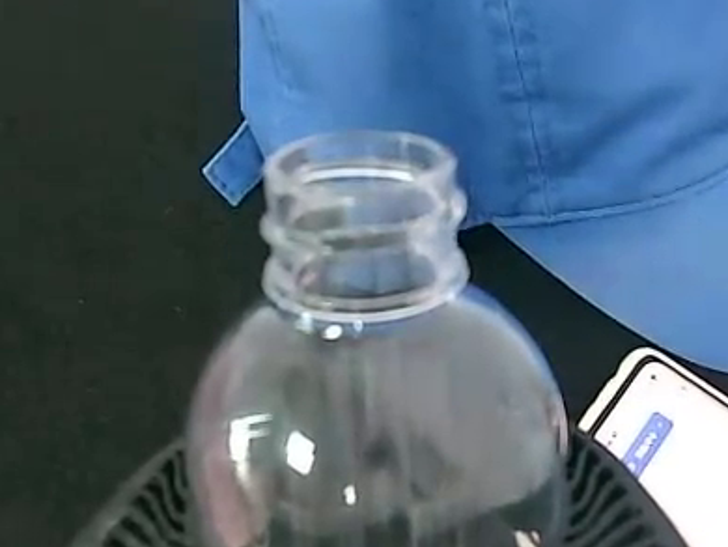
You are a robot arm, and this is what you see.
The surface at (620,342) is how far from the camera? roughly 10.8 in
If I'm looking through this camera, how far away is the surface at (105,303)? roughly 11.3 in
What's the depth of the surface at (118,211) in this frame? roughly 11.9 in
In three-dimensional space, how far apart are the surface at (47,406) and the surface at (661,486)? roughly 7.5 in
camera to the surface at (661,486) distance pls roughly 9.7 in
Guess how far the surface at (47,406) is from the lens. roughly 10.7 in
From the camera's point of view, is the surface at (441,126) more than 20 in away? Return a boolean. false
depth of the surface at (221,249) roughly 11.6 in
